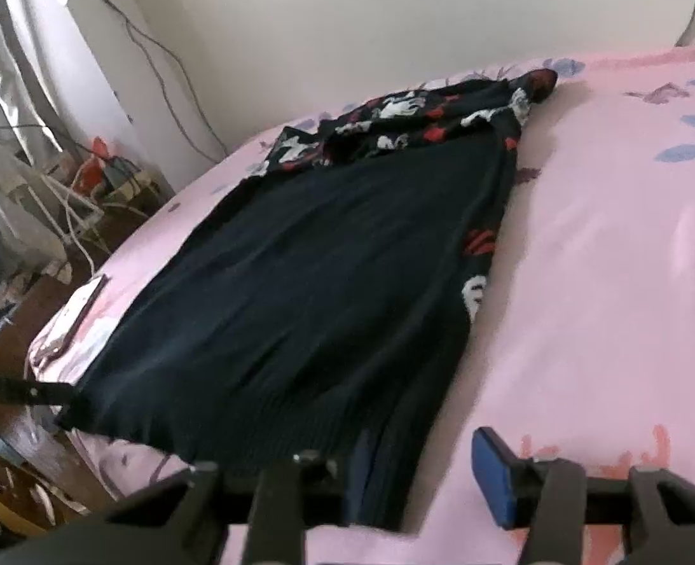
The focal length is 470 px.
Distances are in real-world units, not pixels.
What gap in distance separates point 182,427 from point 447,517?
16.3 cm

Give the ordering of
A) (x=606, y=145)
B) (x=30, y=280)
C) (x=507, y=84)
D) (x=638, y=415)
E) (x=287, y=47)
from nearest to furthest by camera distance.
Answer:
(x=638, y=415) < (x=606, y=145) < (x=507, y=84) < (x=287, y=47) < (x=30, y=280)

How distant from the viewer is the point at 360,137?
0.455 metres

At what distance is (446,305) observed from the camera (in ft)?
0.721

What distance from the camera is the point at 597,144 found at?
302 mm

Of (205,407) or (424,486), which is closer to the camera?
(424,486)

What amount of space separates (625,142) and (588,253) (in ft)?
0.447

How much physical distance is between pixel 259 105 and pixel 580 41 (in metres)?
0.591

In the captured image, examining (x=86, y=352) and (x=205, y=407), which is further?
(x=86, y=352)

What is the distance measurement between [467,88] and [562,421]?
0.417m

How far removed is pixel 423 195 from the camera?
32.4cm

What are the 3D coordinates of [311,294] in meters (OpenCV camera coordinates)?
(-0.021, 0.007, 0.282)

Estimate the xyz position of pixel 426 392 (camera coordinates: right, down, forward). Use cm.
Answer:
(3.2, 4.4, 18.7)

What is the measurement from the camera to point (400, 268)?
0.854ft

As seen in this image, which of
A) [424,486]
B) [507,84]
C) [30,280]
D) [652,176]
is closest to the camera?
[424,486]

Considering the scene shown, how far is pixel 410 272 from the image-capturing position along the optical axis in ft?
0.832

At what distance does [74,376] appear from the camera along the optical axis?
1.371 feet

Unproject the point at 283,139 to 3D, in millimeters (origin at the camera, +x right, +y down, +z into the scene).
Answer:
(-89, -193, 621)

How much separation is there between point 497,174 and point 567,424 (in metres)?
0.193

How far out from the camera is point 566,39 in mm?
459

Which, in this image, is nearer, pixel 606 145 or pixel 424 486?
pixel 424 486

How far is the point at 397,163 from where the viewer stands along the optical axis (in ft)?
1.306

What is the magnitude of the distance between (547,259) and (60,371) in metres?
0.498
